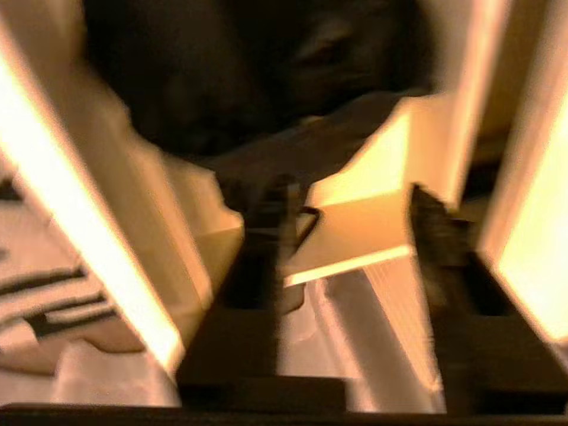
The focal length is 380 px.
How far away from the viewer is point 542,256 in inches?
9.67

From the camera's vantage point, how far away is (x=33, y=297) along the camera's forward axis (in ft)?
2.240

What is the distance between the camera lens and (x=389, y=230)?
0.311 m

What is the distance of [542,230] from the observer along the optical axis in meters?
0.226

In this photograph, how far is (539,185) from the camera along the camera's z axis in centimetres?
19.7

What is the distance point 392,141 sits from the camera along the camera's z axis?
0.986 feet

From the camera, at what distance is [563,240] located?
23.9 cm

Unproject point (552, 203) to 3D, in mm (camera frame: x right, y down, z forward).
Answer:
(158, -5, 210)

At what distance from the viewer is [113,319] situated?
74.4cm

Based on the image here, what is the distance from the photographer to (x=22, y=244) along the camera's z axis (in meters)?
0.634
